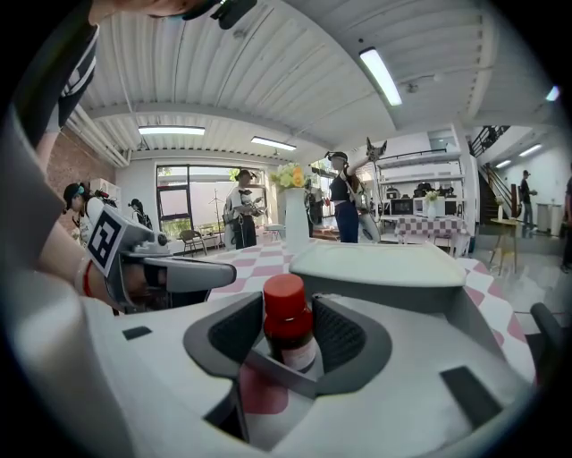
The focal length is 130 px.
Depth to the surface at (387, 252), please. Measure in m. Number only.

0.20

Which is at less depth: the surface at (190, 189) or the red cap at (286, 296)?

red cap at (286, 296)

what's the real distance the surface at (387, 252) to the red cap at (286, 296)
Measure in m. Number only.

0.21

